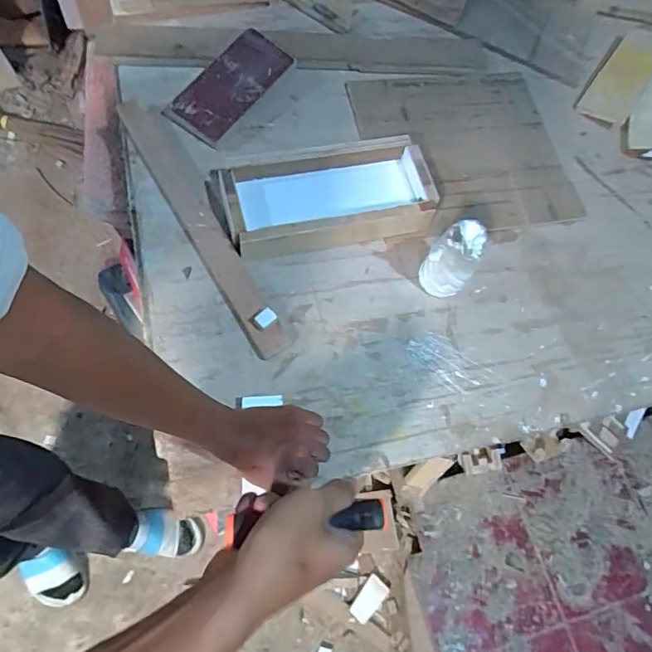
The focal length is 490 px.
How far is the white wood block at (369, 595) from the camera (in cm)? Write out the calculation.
Endpoints: (382, 580), (355, 620)
Physical size ≈ 11.1 cm
Size in the image = √((382 - 355)² + (620 - 580)²) = 48 px
Distance = focal length · physical size / size in the image = 490 · 11.1 / 48 = 113.3 cm
